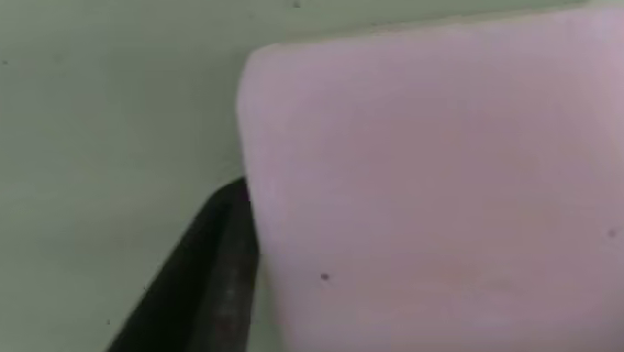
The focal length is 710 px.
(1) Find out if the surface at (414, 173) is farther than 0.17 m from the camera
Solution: No
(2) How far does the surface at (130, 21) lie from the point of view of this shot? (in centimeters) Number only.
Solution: 12.3
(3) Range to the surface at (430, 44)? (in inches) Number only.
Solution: 3.9
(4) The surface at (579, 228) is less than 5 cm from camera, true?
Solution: No
